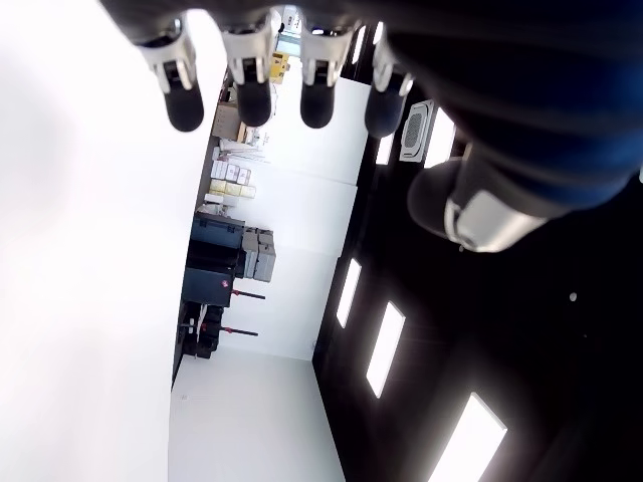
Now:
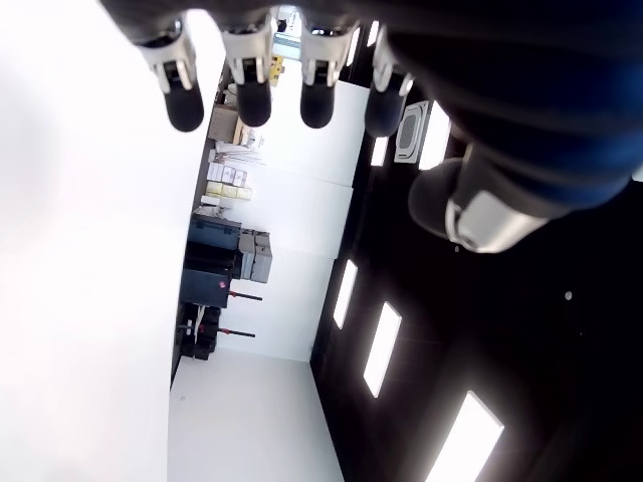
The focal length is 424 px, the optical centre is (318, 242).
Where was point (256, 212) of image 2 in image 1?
[260, 210]
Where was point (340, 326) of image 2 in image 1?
[343, 325]
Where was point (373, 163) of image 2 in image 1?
[378, 161]
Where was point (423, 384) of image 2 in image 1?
[426, 384]
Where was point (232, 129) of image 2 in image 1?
[236, 126]
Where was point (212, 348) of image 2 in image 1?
[214, 347]
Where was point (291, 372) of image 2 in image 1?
[294, 370]
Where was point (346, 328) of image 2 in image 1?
[349, 327]
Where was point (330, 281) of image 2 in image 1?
[333, 280]
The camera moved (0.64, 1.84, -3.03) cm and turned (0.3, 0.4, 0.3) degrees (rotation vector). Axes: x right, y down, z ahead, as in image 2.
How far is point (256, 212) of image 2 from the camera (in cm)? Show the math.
Match in image 1: (260, 210)
Lens distortion: small
Without the rotation = (260, 210) rotated by (-0.3, -0.4, -0.3) degrees = (257, 213)
Disparity in x = 257 - 256 = 1 px, too small to triangulate
Depth ~ 773.2 cm
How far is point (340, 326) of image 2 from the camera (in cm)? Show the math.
Match in image 1: (343, 325)
Lens distortion: small
Without the rotation = (343, 325) rotated by (-0.3, -0.4, -0.3) degrees = (340, 327)
Disparity in y = 327 - 326 = 1 px, too small to triangulate
Depth ~ 753.4 cm
